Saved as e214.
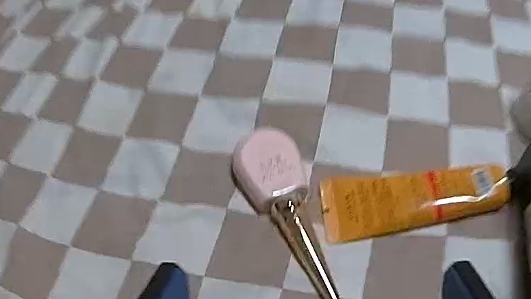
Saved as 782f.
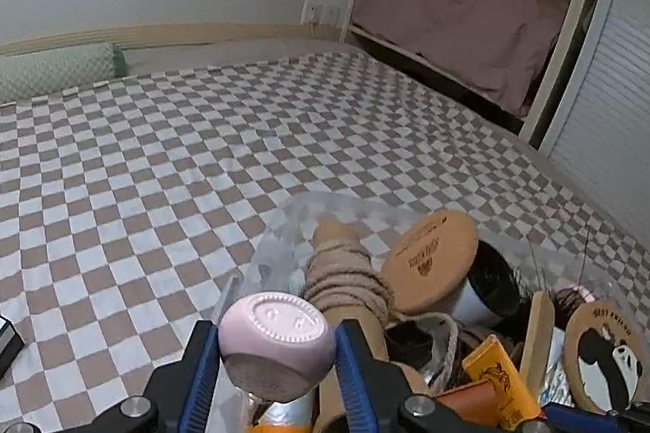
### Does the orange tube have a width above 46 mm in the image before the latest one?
no

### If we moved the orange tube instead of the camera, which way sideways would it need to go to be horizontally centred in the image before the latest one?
left

